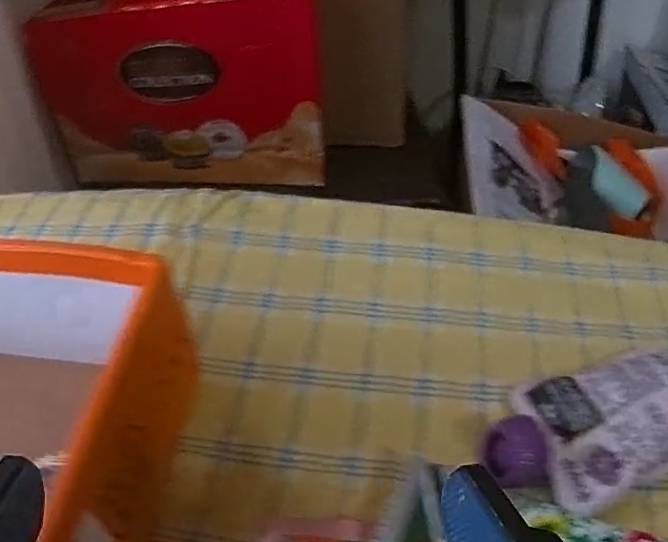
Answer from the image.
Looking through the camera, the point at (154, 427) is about 22.1 centimeters away.
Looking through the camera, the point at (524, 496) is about 22.2 centimeters away.
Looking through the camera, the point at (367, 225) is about 36.4 centimeters away.
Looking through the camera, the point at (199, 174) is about 68.6 centimeters away.
